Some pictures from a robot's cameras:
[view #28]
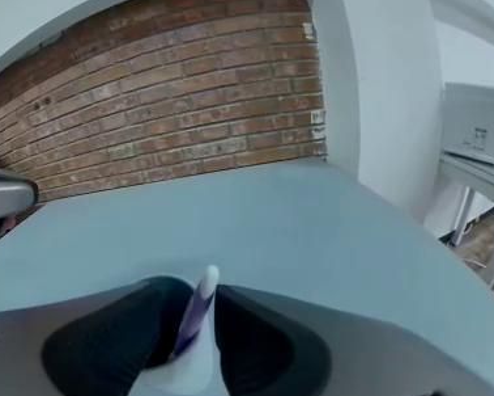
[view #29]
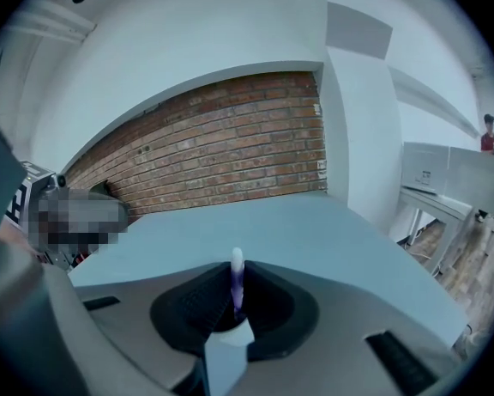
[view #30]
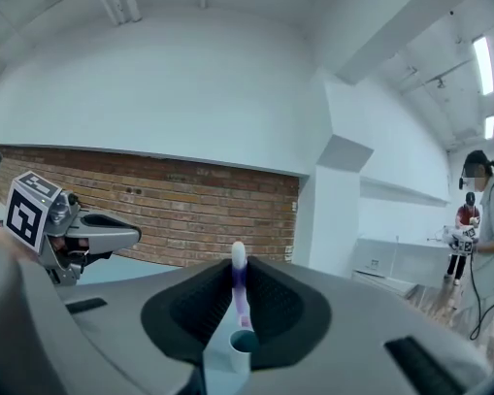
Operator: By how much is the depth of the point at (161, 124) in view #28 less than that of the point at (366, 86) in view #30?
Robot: 46.2 centimeters
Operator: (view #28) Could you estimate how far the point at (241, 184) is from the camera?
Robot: ~60.1 centimeters
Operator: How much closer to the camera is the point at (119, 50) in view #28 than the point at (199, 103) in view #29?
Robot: 10.6 centimeters
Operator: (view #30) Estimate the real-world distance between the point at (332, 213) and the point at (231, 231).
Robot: ~63.5 centimeters
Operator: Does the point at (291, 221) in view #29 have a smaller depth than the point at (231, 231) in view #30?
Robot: yep
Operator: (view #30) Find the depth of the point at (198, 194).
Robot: ~85.6 centimeters
